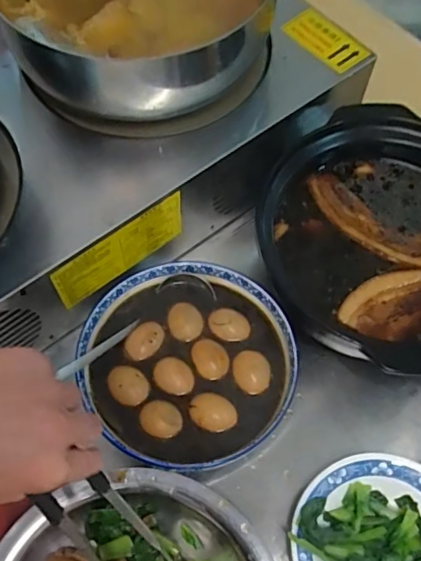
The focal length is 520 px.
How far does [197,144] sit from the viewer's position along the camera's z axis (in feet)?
2.04

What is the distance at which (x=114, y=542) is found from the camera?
459 mm

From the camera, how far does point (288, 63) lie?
62.3cm

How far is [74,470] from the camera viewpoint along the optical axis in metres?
0.31

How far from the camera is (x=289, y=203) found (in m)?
0.62

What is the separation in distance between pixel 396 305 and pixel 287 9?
37.7cm

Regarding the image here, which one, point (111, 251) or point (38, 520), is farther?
point (111, 251)

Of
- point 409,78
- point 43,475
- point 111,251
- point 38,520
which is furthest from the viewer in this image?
point 409,78

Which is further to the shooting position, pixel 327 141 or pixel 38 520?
pixel 327 141

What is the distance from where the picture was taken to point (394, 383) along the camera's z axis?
0.62m

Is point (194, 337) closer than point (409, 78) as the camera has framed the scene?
Yes

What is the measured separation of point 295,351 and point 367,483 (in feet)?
0.48

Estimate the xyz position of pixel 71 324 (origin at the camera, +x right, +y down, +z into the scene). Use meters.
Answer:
(-0.161, 0.053, 0.603)

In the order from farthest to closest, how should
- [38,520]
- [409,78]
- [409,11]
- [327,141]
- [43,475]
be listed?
[409,11] → [409,78] → [327,141] → [38,520] → [43,475]

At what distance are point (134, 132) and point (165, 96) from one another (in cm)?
5.6

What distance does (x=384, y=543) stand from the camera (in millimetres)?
464

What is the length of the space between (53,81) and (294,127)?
256 millimetres

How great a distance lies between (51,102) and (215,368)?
33.6 cm

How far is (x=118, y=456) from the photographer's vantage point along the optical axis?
47.1 centimetres

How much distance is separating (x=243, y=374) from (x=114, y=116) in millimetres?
301

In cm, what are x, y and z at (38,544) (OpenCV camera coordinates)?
(-16.4, 25.2, 46.5)

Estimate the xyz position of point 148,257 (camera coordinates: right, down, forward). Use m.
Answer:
(-0.074, -0.024, 0.625)

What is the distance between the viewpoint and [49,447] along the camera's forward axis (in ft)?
0.91
